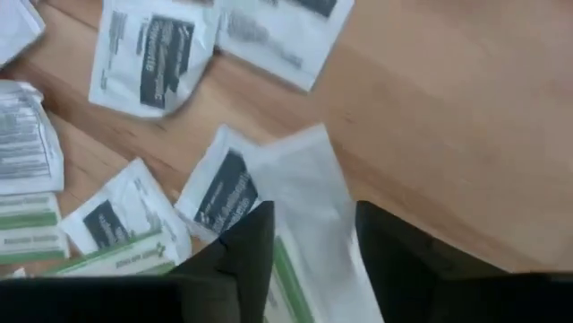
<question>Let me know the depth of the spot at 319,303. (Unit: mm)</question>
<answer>That's 125 mm.</answer>
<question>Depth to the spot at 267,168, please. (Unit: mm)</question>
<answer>Close to 121 mm.</answer>
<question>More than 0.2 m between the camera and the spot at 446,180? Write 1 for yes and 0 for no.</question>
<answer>0</answer>
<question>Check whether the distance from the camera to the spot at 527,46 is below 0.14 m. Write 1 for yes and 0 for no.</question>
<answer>1</answer>
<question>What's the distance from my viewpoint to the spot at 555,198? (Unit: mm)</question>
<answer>Roughly 105 mm.</answer>
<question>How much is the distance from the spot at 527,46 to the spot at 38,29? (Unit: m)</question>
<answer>My estimate is 0.199 m.</answer>
